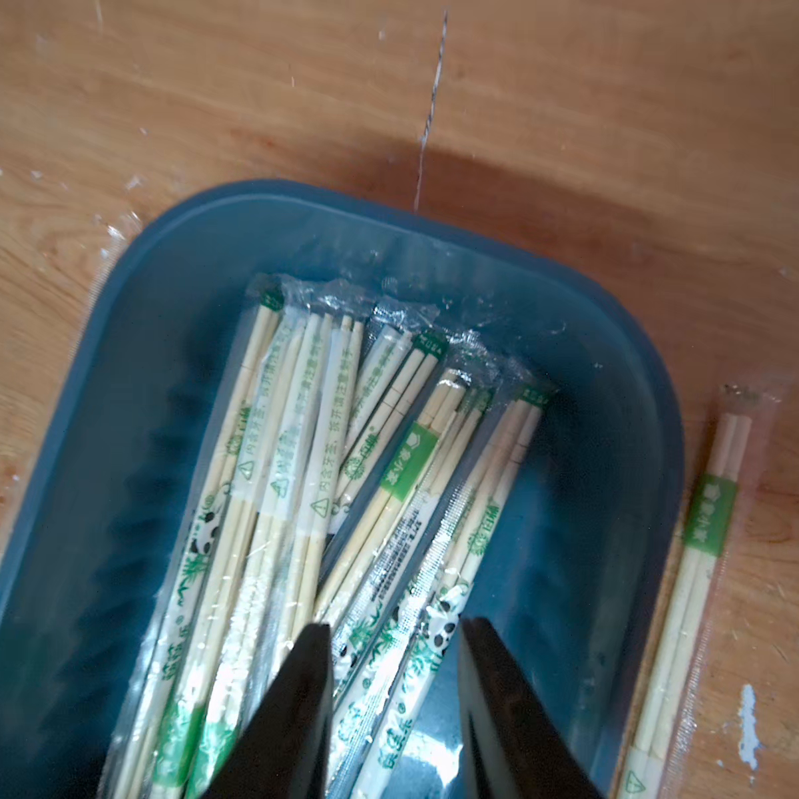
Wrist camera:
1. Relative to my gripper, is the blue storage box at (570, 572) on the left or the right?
right
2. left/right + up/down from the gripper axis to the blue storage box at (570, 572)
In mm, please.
right by 56 millimeters; down by 27 millimeters
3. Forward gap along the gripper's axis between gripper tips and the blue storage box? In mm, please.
~44 millimeters
